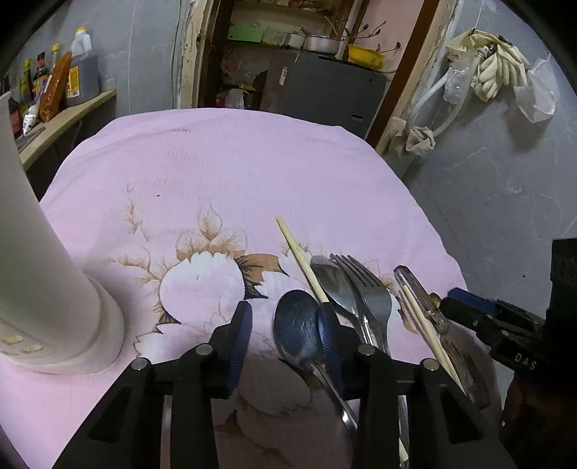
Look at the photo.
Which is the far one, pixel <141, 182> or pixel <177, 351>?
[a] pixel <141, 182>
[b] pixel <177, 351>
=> [a]
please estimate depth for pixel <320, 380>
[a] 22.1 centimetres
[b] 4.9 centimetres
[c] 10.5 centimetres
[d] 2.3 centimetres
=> [c]
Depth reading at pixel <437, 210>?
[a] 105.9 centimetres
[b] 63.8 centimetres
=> [b]
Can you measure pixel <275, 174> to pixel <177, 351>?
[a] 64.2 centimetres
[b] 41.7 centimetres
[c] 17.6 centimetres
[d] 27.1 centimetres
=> [c]
